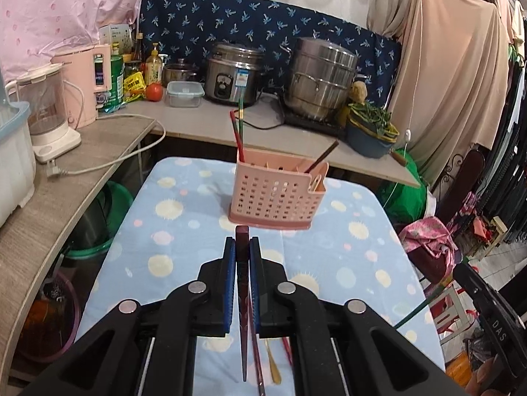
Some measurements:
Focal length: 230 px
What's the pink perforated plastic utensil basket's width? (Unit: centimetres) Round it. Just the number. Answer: 18
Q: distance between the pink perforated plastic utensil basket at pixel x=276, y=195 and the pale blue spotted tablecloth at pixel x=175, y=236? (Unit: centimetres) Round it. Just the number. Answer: 21
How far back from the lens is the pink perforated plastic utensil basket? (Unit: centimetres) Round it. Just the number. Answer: 43
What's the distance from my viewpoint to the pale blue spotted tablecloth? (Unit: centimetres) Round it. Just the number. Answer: 42
